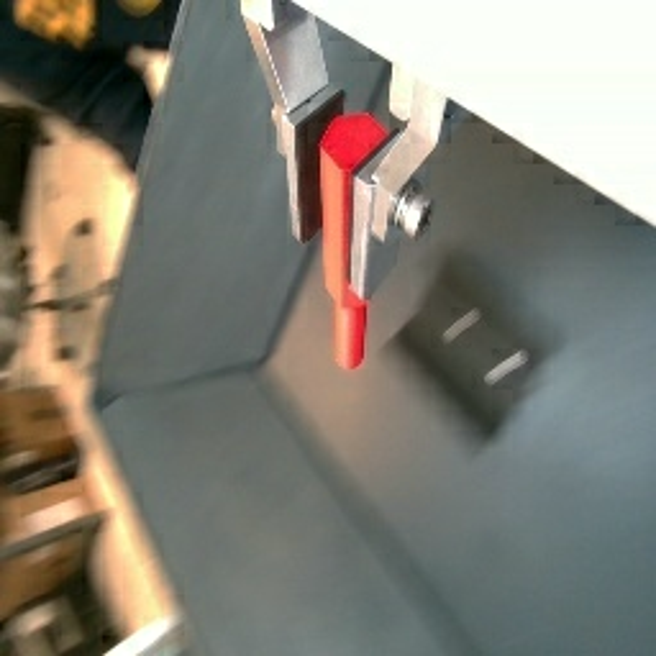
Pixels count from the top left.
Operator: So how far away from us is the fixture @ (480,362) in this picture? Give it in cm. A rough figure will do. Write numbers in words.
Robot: thirty-eight centimetres
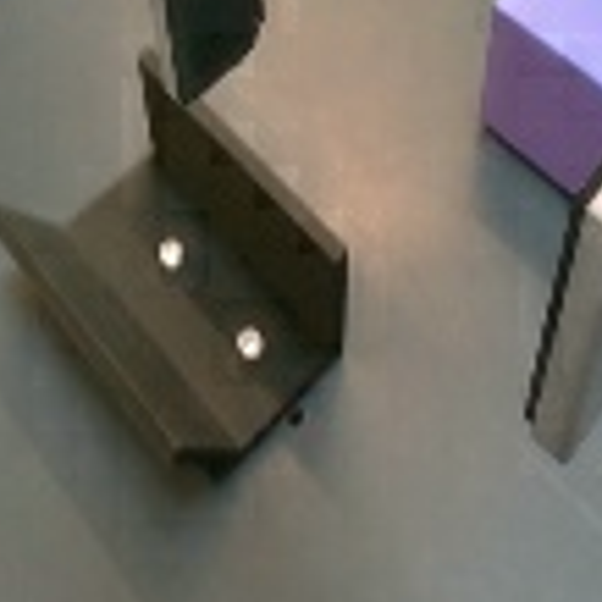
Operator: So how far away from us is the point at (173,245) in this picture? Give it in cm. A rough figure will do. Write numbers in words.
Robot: thirty-seven centimetres
